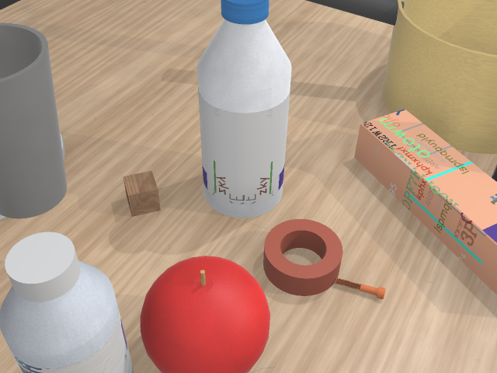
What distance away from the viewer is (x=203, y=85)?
1.221ft

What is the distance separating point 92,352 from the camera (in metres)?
0.27

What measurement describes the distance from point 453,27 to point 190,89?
0.931 ft

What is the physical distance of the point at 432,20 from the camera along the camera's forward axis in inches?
22.89

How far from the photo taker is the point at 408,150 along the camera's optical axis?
0.44 m

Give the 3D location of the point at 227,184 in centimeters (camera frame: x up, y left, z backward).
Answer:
(0.1, 1.5, -41.5)

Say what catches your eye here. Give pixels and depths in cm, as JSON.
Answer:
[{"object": "bolt", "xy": [363, 287], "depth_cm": 38.1}]

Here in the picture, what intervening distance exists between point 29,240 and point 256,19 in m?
0.19

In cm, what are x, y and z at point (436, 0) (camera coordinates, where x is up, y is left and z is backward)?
(18.7, -18.9, -56.7)

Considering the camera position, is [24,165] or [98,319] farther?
[24,165]

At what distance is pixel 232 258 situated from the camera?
40.6 cm

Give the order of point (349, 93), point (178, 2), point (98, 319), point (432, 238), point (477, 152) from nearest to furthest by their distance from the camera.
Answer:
1. point (98, 319)
2. point (432, 238)
3. point (477, 152)
4. point (349, 93)
5. point (178, 2)

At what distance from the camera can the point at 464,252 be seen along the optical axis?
0.40m

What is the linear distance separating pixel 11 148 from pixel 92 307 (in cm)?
9.9

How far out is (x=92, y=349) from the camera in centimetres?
26.7

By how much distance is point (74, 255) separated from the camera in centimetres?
25.2

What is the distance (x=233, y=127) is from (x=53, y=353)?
0.609 feet
